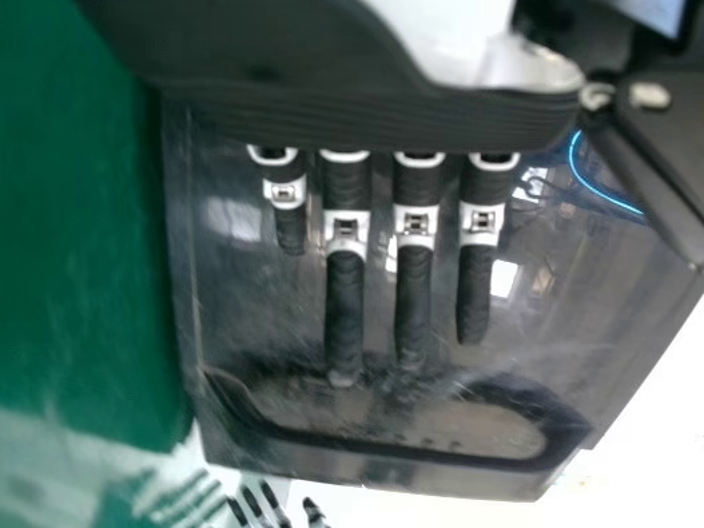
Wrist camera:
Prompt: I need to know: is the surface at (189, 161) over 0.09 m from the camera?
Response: yes

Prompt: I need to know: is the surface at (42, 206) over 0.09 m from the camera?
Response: yes

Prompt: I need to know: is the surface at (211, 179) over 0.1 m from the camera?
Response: yes

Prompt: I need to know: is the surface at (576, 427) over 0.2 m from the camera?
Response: yes

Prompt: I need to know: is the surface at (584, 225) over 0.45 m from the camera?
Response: no

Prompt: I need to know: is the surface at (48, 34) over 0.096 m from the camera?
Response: yes

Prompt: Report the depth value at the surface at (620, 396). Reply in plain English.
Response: I'd estimate 0.267 m.

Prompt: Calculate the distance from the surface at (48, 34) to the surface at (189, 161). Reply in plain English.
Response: Roughly 0.080 m in a straight line.

